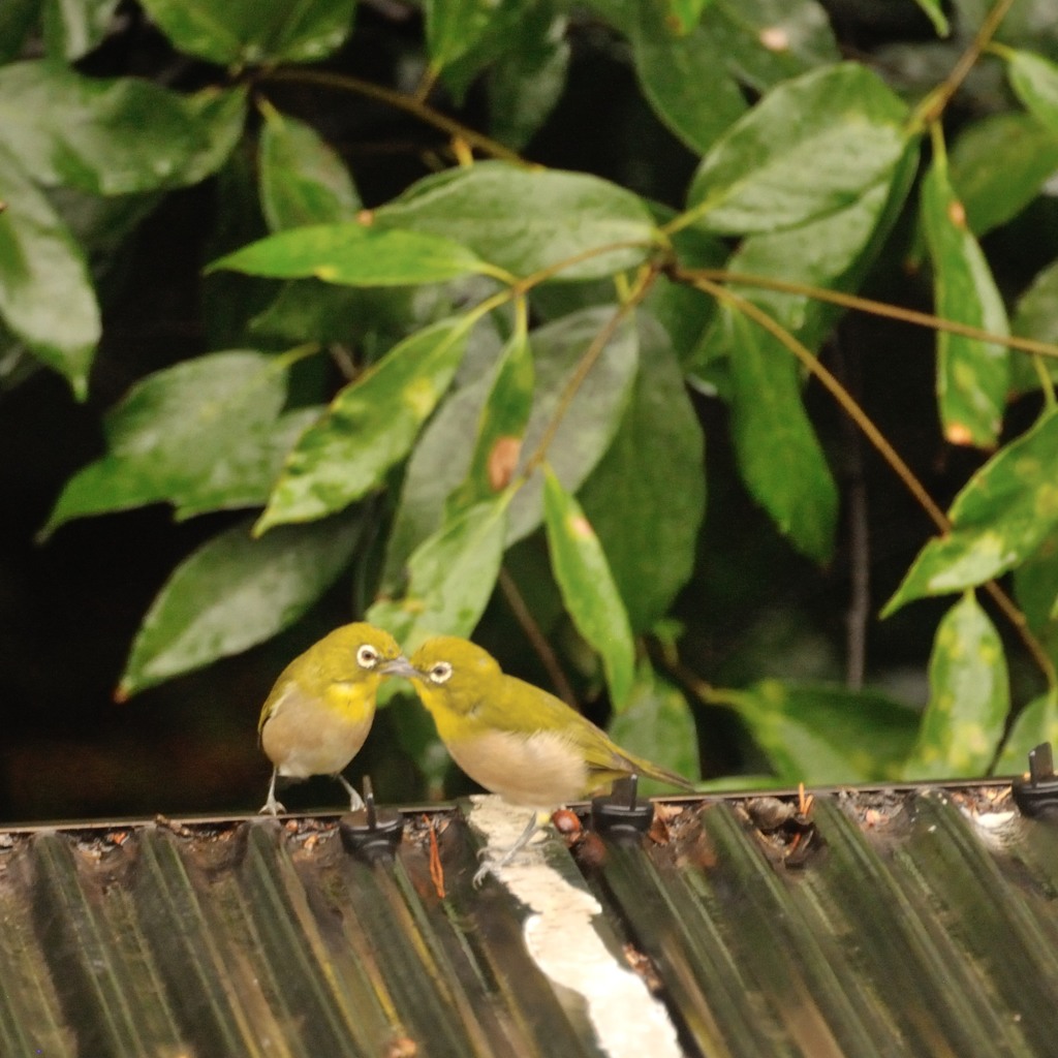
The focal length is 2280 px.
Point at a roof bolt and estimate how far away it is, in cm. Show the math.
Location: (371, 829)
Edges: (364, 777), (379, 860)
Span in pixels = √((379 − 364)² + (860 − 777)²) = 84 px
Physical span ≈ 2.8 cm
Distance = focal length × physical span / span in pixels = 2280 × 2.8 / 84 = 76.0 cm
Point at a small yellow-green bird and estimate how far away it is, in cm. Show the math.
Location: (516, 734)
Edges: (397, 663), (691, 790)
Span in pixels = √((691 − 397)² + (790 − 663)²) = 320 px
Physical span ≈ 10.8 cm
Distance = focal length × physical span / span in pixels = 2280 × 10.8 / 320 = 77.0 cm
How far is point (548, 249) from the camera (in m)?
1.023
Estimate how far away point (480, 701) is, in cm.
76.7
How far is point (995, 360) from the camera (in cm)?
106.6
